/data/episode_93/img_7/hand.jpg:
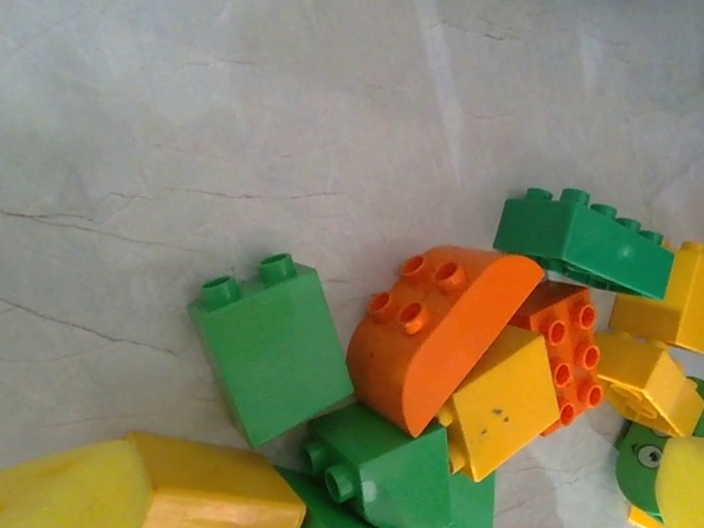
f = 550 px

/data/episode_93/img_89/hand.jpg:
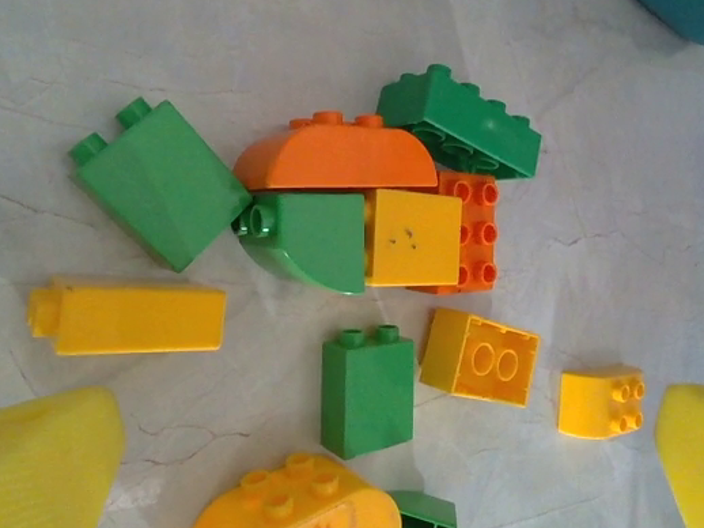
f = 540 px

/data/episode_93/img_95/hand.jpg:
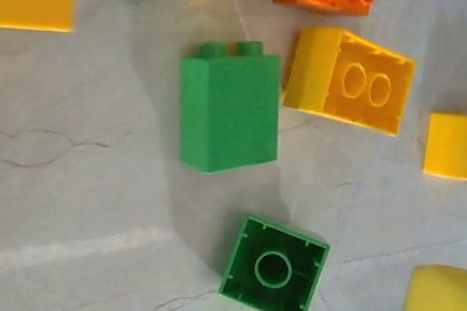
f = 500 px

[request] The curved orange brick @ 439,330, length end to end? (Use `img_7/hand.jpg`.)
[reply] About 5.7 centimeters.
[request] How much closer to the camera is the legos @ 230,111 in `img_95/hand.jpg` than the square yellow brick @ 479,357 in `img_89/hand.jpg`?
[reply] 5.1 centimeters.
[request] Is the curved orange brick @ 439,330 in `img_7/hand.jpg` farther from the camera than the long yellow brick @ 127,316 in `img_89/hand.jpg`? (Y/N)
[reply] Y.
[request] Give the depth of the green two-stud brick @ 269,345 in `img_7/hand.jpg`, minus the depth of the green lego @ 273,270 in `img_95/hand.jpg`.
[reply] -4.8 centimeters.
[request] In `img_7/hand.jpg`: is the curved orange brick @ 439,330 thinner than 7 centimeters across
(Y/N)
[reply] Y.
